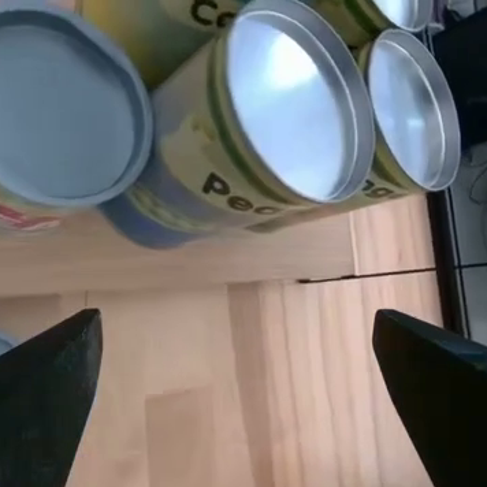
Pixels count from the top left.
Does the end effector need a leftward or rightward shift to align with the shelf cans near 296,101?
right

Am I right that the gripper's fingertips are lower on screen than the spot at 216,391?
no

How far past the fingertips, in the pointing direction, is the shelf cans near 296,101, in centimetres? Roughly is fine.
6

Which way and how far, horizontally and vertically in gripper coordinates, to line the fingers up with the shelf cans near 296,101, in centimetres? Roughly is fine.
right 2, up 5

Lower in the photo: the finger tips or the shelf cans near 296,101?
the finger tips

